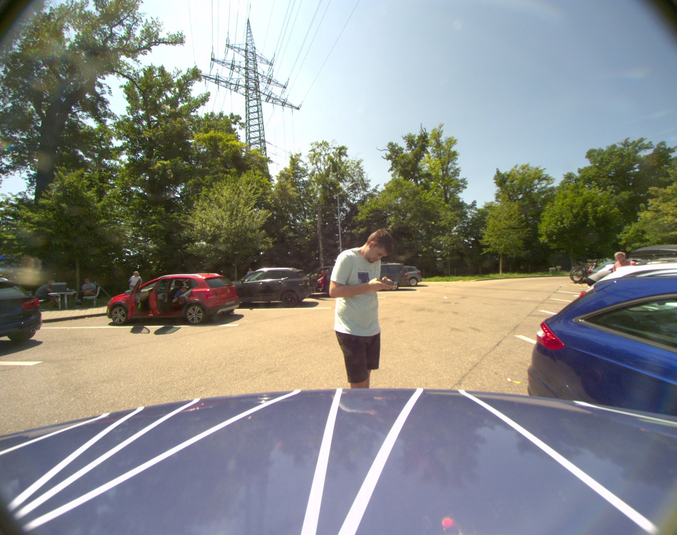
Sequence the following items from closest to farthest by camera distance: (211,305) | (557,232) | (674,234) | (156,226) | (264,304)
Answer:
(211,305)
(264,304)
(674,234)
(156,226)
(557,232)

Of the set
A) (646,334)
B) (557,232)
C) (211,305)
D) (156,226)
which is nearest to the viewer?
(646,334)

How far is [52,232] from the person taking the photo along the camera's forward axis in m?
11.3

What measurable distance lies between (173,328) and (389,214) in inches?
1058

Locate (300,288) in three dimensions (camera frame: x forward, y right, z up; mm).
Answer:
(9545, -1588, -741)

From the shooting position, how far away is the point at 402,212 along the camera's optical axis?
1100 inches

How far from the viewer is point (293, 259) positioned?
24.5 metres

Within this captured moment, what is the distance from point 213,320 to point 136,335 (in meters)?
2.04

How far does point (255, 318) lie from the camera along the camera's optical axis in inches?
321

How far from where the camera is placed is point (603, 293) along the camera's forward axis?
141 inches

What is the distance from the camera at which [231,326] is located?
23.5 feet

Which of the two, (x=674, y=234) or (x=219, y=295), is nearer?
(x=219, y=295)

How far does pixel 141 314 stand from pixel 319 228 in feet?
63.7

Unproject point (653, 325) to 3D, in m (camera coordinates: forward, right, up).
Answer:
(1.30, 1.71, -0.30)

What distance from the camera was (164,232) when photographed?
65.0 ft

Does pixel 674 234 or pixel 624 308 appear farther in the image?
pixel 674 234

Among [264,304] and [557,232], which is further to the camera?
[557,232]

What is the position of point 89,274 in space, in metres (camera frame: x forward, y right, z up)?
(17.37, -18.26, -0.35)

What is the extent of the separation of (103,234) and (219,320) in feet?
31.8

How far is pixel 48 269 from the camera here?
16034mm

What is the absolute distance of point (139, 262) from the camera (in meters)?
19.0

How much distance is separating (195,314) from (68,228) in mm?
10151

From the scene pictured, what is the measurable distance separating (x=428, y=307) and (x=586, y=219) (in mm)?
26584
